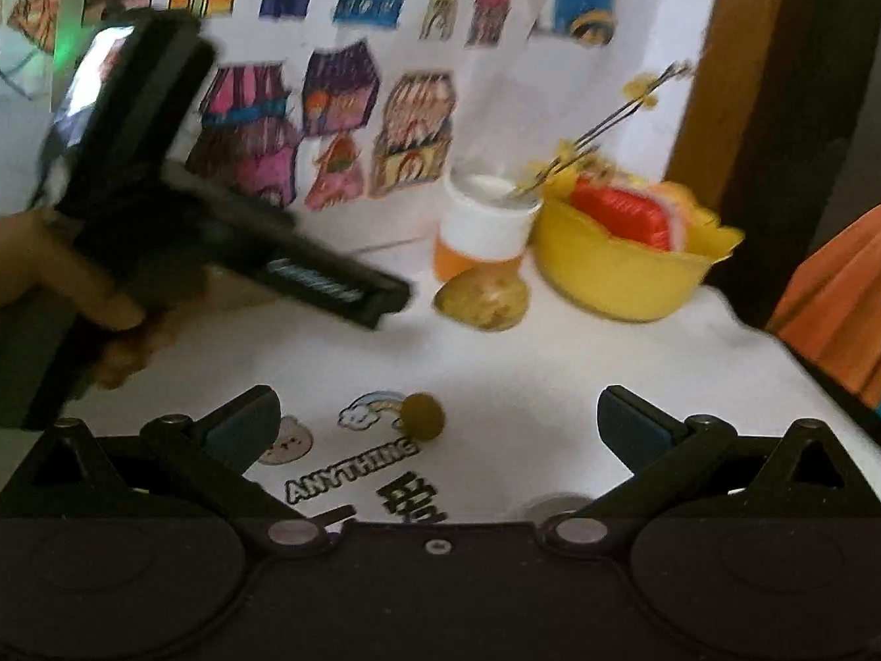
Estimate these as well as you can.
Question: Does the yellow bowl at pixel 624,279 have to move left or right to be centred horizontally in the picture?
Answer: left

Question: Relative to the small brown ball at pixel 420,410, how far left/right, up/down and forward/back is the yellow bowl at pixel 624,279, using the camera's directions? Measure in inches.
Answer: right 6.6 inches; up 3.0 inches; forward 4.2 inches

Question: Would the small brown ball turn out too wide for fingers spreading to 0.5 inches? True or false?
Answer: true

